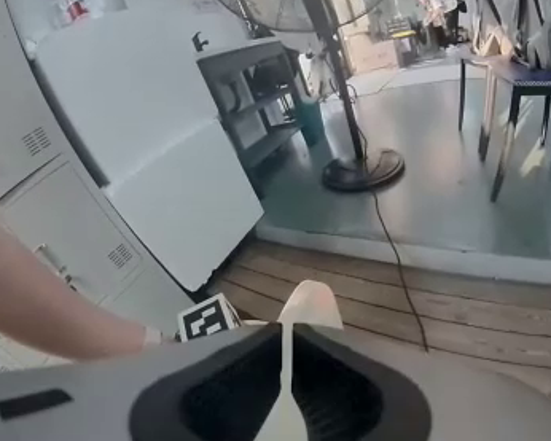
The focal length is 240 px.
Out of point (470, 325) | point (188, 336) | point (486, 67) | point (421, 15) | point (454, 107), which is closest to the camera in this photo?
point (188, 336)

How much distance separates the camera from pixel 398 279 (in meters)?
0.718

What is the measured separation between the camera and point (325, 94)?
2.299 metres

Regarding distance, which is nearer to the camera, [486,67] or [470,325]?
[470,325]

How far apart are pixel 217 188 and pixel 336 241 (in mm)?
520

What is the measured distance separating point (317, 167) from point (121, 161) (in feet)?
3.261

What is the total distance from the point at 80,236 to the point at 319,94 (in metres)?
2.396

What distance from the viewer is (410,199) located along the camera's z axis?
2.761 feet

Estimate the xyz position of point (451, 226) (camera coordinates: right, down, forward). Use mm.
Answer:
(566, 26, 665)

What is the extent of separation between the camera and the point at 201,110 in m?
0.875

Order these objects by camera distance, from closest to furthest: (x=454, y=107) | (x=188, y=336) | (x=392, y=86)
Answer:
(x=188, y=336)
(x=454, y=107)
(x=392, y=86)

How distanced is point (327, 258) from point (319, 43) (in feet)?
6.717

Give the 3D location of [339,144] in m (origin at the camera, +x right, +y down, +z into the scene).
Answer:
(0.420, -0.502, 1.493)

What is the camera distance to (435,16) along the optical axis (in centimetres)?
299.8

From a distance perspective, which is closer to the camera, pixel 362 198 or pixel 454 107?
pixel 362 198

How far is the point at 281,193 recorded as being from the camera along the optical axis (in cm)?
127.2

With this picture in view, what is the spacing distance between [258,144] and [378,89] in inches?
67.36

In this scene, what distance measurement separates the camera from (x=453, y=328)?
525 millimetres

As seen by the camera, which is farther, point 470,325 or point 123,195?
point 123,195

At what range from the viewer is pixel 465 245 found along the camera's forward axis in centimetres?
59.2

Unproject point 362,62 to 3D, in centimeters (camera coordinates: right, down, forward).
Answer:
(135.2, -250.1, 322.9)

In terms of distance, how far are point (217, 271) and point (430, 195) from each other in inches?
38.51

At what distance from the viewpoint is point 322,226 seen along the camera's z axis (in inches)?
36.73
